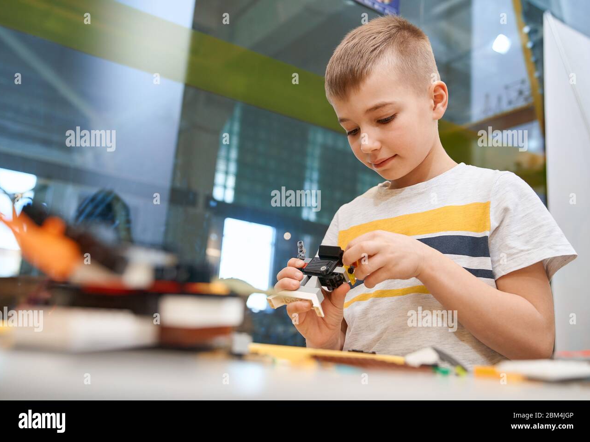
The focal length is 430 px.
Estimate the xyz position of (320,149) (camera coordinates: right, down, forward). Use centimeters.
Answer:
(13, -36, 214)

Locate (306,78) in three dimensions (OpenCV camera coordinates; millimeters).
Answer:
(53, -672, 2014)

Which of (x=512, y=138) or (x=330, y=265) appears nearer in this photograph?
(x=330, y=265)

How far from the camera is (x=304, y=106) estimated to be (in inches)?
79.4

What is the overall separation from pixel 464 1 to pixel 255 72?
4.75 feet

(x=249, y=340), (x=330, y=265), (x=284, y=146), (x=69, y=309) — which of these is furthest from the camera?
(x=284, y=146)

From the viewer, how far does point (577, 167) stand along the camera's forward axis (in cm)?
154

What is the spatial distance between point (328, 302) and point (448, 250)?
23cm

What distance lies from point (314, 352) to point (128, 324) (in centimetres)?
23

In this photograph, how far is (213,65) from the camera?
1.85 m

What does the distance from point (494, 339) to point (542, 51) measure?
2.30m

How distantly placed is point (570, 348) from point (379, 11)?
181cm

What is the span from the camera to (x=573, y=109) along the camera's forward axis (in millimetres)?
1562

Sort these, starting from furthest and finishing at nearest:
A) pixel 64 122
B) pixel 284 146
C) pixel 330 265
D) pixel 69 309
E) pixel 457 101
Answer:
pixel 457 101
pixel 284 146
pixel 64 122
pixel 330 265
pixel 69 309

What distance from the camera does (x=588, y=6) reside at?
2.41m

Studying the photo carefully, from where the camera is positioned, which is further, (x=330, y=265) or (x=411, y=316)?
(x=411, y=316)

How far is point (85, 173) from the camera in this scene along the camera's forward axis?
1632 millimetres

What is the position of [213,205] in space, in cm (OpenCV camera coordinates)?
(-35, -7, 185)

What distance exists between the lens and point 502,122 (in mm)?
2337

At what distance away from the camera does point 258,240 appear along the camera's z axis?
192 cm

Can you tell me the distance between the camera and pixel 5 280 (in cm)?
68

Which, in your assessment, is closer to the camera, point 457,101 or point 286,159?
point 286,159
